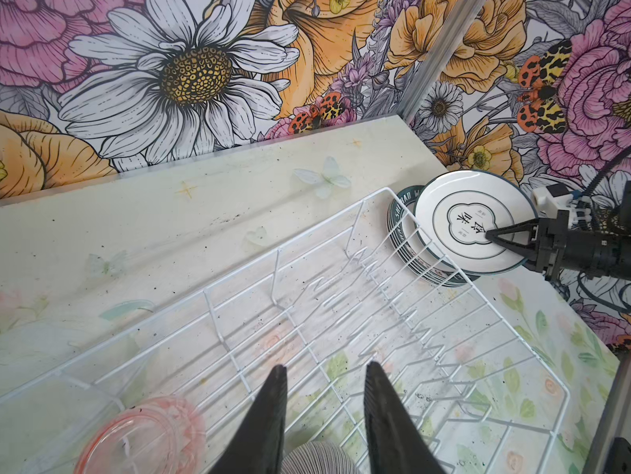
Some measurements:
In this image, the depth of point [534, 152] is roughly 55.3 centimetres.
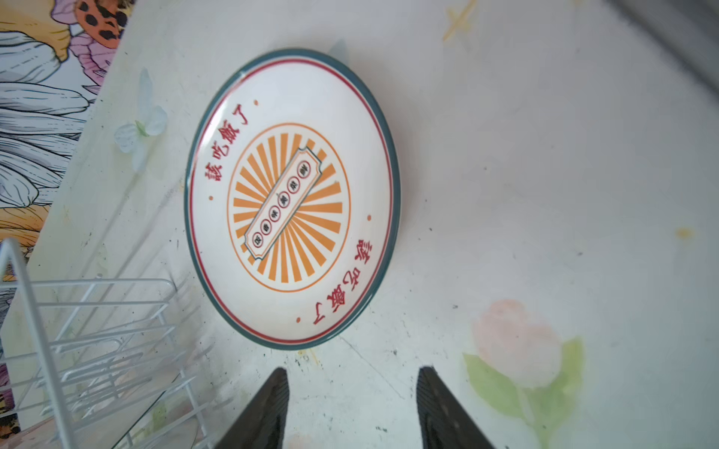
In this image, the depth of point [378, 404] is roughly 17.6 centimetres.
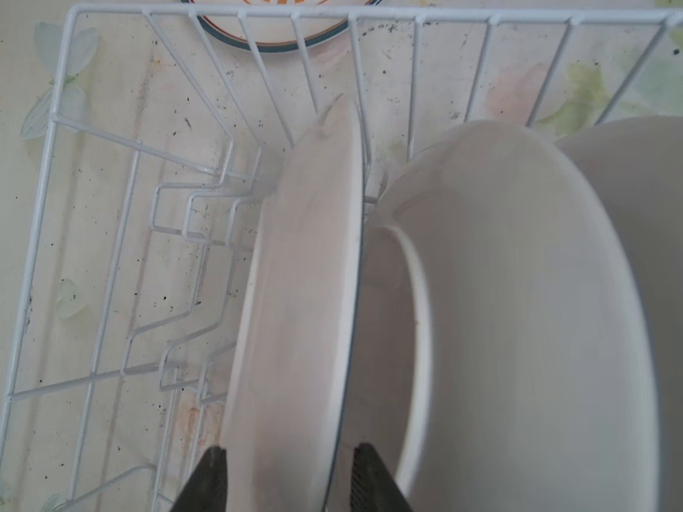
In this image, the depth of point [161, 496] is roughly 29.2 centimetres.
